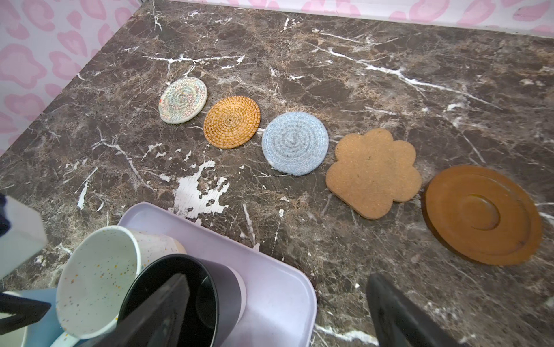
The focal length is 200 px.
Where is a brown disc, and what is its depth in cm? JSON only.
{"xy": [479, 210], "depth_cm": 22.9}
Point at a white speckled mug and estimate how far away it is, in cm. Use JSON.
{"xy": [112, 256], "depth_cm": 22.5}
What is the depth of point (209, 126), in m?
0.352
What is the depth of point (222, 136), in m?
0.338
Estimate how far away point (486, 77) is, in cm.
29.8
